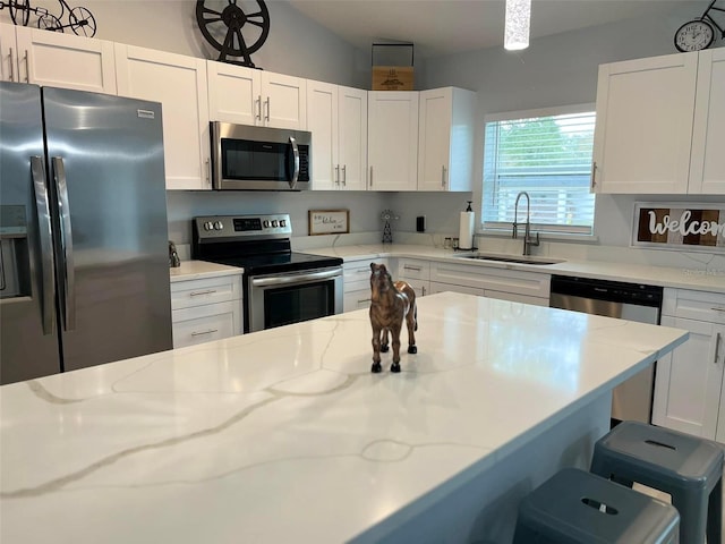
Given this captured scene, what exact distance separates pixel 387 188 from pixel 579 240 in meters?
1.56

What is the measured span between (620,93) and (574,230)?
1.05m

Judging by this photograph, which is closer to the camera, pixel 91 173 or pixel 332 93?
pixel 91 173

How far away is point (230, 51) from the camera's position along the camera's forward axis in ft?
11.8

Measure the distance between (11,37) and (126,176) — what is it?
84 cm

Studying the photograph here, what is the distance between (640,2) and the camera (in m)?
3.34

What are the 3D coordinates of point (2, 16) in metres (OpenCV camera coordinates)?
(-1.91, -1.35, 2.80)

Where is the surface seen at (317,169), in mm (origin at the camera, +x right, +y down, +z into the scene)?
(-339, -777, 4004)

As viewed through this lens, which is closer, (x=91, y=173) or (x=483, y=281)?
(x=91, y=173)

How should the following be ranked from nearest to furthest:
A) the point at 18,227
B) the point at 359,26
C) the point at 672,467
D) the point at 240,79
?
the point at 672,467, the point at 18,227, the point at 240,79, the point at 359,26

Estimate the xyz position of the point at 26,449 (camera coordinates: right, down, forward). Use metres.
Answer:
(-0.60, 0.32, 0.95)

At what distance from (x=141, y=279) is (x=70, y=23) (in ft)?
5.20

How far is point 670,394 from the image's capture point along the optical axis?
9.66 feet

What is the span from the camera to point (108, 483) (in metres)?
0.83

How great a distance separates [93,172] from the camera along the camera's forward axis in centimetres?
238

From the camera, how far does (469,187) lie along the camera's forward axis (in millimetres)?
4465

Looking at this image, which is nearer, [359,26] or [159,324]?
[159,324]

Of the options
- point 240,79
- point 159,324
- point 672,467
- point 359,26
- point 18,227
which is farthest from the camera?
point 359,26

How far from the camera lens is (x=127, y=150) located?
2.50 m

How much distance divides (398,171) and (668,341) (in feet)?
9.77

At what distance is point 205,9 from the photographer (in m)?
3.51

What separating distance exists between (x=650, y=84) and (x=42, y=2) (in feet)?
11.5

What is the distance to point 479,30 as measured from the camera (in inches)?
156
